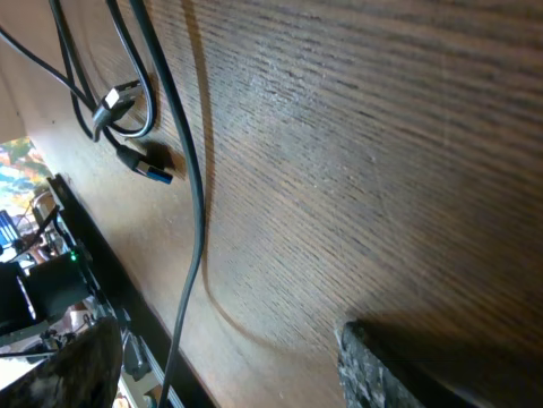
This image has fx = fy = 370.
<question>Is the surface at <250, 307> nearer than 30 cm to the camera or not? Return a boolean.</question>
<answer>True</answer>
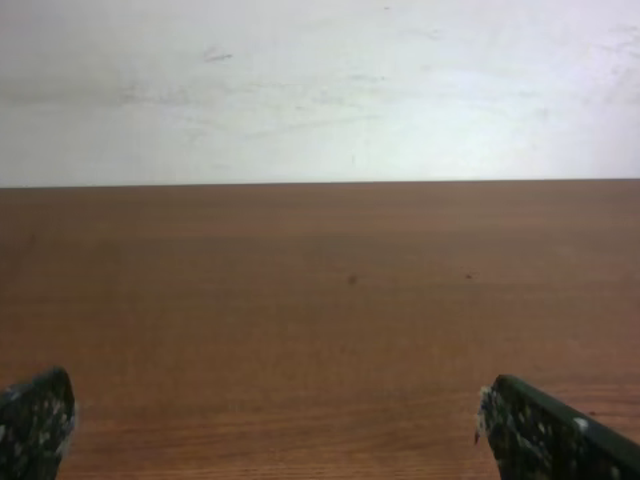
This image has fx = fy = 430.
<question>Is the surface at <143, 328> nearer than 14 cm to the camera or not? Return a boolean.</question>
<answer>False</answer>
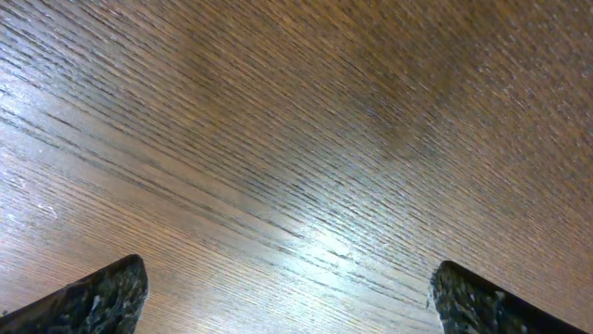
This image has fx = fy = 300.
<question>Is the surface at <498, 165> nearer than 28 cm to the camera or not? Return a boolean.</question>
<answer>True</answer>
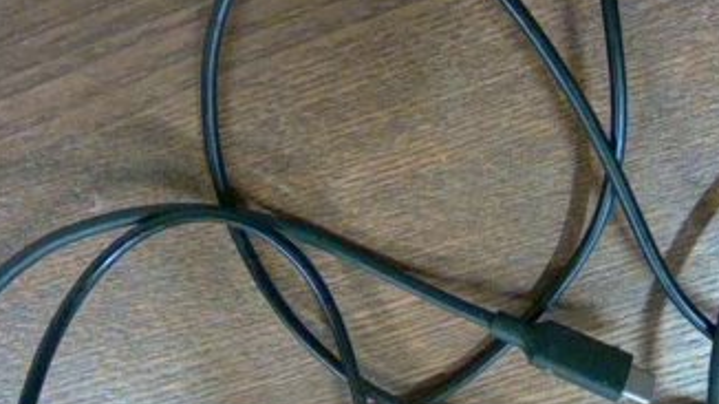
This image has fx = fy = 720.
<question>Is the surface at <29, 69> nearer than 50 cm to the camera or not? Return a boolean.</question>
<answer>True</answer>
